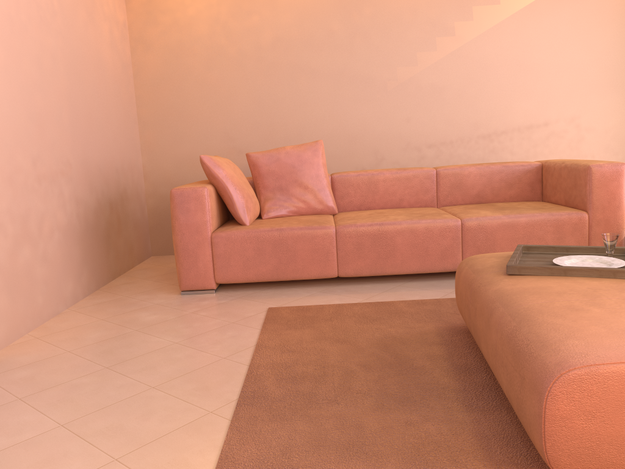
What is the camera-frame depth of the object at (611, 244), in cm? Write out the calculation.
Opposite edges: (610, 233), (610, 256)
Real size across the view ≈ 9.0 cm
Size in pixels = 256 - 233 = 23 px
Focal length ≈ 540 px
Depth = focal length × real size / size in pixels = 540 × 9.0 / 23 = 211.3 cm
